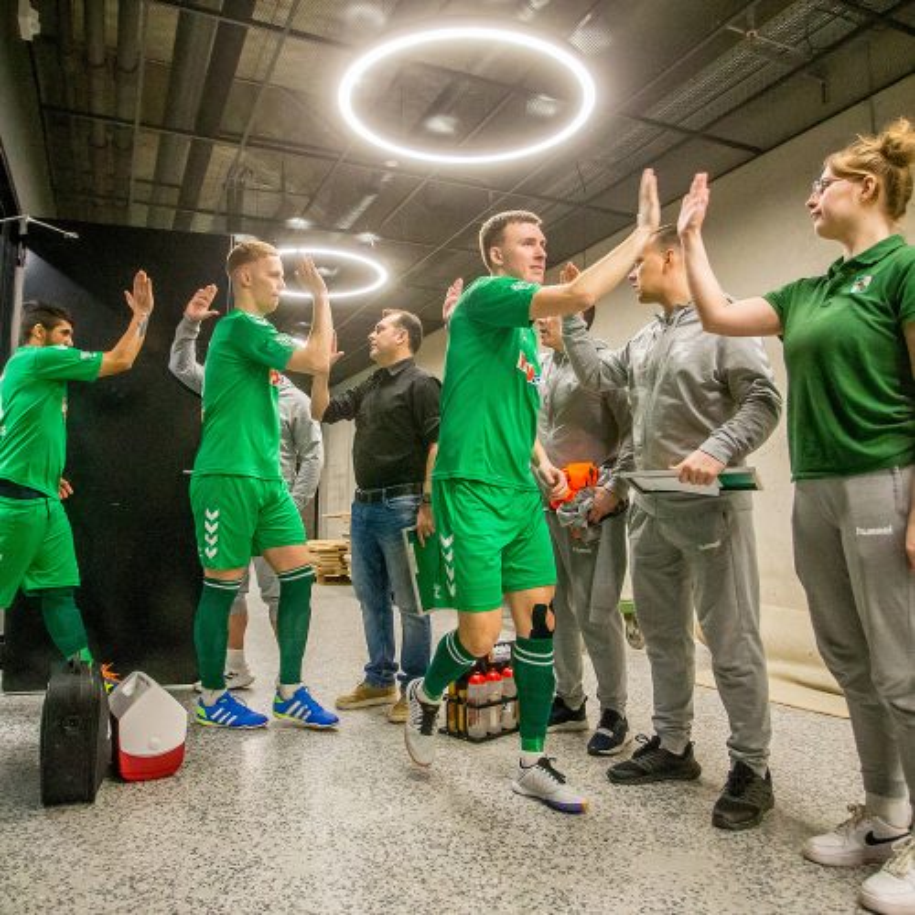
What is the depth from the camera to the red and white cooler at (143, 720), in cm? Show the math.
Opposite edges: (143, 672), (143, 781)
Physical span across the line of sight ≈ 36.6 cm
Apparent span = 781 - 672 = 109 px
Focal length ≈ 750 px
Depth = focal length · physical span / apparent span = 750 · 36.6 / 109 = 251.8 cm
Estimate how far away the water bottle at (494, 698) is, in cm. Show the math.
Opposite edges: (494, 668), (494, 736)
Physical span across the line of sight ≈ 27.6 cm
Apparent span = 736 - 668 = 68 px
Depth = focal length · physical span / apparent span = 750 · 27.6 / 68 = 304.4 cm
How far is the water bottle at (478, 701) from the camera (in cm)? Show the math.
Opposite edges: (477, 670), (477, 741)
Physical span across the line of sight ≈ 28.2 cm
Apparent span = 741 - 670 = 71 px
Depth = focal length · physical span / apparent span = 750 · 28.2 / 71 = 297.9 cm
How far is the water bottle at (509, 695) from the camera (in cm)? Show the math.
Opposite edges: (509, 665), (510, 732)
Physical span across the line of sight ≈ 27.2 cm
Apparent span = √((510 - 509)² + (732 - 665)²) = 67 px
Depth = focal length · physical span / apparent span = 750 · 27.2 / 67 = 304.5 cm
